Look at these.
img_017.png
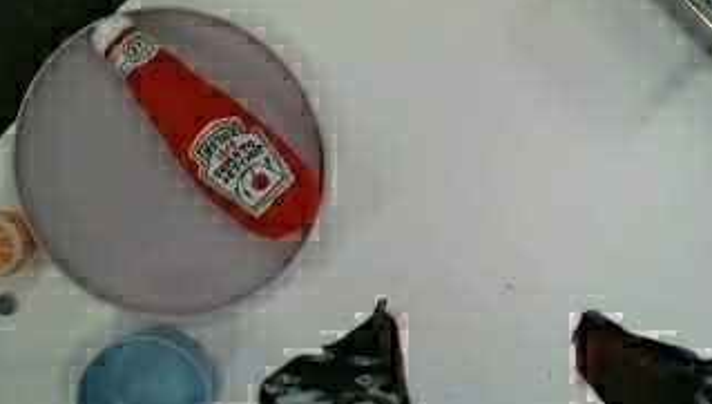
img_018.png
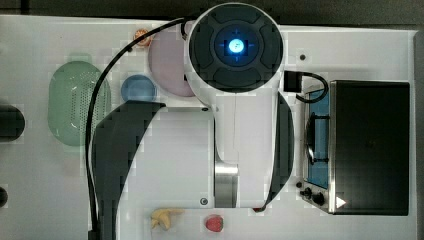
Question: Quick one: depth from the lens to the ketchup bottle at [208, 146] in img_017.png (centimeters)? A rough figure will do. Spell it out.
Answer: Fifty-two centimetres.

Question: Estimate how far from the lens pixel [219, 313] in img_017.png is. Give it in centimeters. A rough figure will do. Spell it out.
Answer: Fifty-seven centimetres.

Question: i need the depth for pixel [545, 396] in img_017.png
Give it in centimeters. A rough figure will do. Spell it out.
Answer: Fifty-eight centimetres.

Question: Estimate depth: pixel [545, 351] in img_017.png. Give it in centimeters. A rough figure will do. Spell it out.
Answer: Fifty-eight centimetres.

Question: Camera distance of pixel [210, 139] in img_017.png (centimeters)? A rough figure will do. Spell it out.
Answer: Fifty-two centimetres.

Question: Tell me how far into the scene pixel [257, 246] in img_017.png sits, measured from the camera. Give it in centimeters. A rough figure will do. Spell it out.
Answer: Fifty-six centimetres.

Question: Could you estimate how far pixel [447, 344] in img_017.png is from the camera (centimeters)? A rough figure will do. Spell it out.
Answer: Fifty-eight centimetres.

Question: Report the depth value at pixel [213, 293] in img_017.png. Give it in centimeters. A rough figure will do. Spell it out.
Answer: Fifty-six centimetres.

